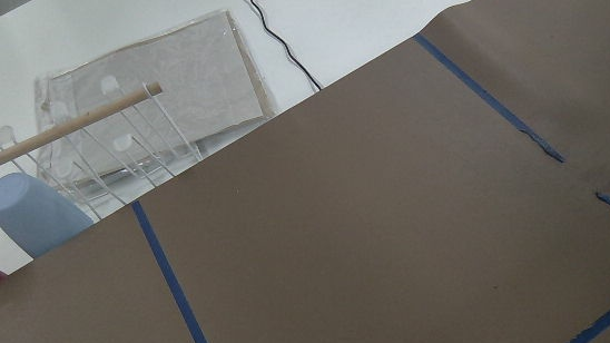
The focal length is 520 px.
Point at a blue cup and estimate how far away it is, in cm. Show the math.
Pixel: (38, 216)
Endpoints: (10, 237), (56, 191)
Size in the image = √((56 − 10)² + (237 − 191)²) = 65 px
Real size ≈ 6.8 cm
Distance = focal length × real size / size in the image = 520 × 6.8 / 65 = 54.4 cm
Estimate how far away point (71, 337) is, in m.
0.526
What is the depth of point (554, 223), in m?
0.509
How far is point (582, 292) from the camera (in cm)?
47.1
